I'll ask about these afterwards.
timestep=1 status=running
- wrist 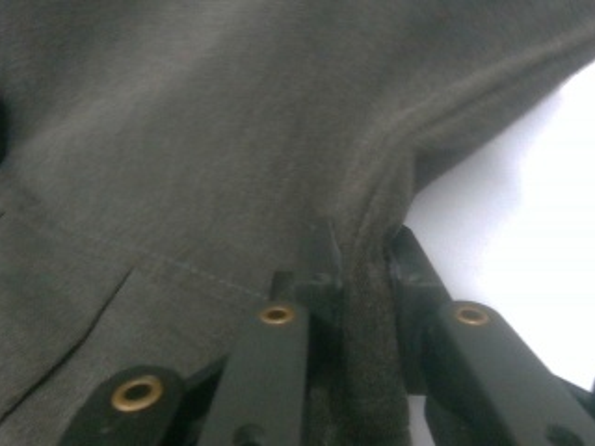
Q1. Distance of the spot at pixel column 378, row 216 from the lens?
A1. The estimated depth of the spot at pixel column 378, row 216 from the camera is 91 mm.

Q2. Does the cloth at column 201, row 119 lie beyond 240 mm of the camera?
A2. No

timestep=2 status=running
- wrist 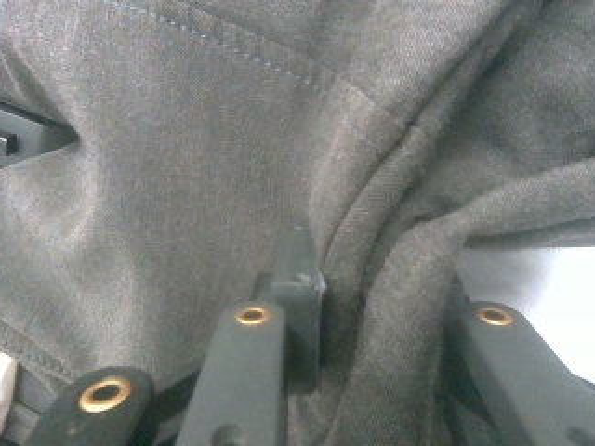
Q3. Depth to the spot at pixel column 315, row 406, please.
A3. The estimated depth of the spot at pixel column 315, row 406 from the camera is 94 mm.

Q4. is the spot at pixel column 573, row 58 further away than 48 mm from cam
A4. Yes

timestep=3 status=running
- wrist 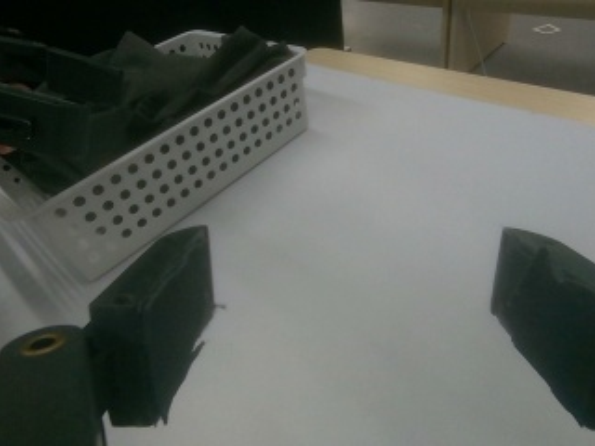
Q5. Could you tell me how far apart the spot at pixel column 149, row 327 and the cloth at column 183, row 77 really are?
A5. The estimated distance from the cloth at column 183, row 77 to the spot at pixel column 149, row 327 is 391 mm.

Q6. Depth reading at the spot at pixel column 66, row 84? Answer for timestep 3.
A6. From the lens, the spot at pixel column 66, row 84 is about 246 mm away.

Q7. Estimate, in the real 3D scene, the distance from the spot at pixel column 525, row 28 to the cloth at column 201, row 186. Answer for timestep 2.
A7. The distance separating the spot at pixel column 525, row 28 and the cloth at column 201, row 186 is roughly 84 mm.

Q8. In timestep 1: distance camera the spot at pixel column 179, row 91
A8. The depth of the spot at pixel column 179, row 91 is 147 mm.

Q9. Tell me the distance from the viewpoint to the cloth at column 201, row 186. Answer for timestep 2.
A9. The range from the camera to the cloth at column 201, row 186 is 112 mm.

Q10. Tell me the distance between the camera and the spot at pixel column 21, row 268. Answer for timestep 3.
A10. In camera coordinates, the spot at pixel column 21, row 268 has a depth of 364 mm.

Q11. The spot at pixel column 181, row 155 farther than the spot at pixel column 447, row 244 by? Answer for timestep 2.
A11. Subtracting the depth of the spot at pixel column 447, row 244 from that of the spot at pixel column 181, row 155 gives 36 mm.

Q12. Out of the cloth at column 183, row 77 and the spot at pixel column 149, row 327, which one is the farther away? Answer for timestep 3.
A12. Of the cloth at column 183, row 77 and the spot at pixel column 149, row 327, the more remote from the camera is the cloth at column 183, row 77.

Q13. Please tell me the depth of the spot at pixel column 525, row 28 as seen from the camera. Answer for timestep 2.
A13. The spot at pixel column 525, row 28 sits 75 mm from the camera.

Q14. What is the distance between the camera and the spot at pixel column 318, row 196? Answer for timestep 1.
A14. The spot at pixel column 318, row 196 has a depth from the camera of 121 mm.

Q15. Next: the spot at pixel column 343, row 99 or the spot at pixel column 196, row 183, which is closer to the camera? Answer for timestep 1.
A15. The nearer to the camera, of the spot at pixel column 343, row 99 and the spot at pixel column 196, row 183, is the spot at pixel column 343, row 99.

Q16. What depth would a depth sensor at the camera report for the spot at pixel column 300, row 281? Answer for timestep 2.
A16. The depth of the spot at pixel column 300, row 281 is 78 mm.

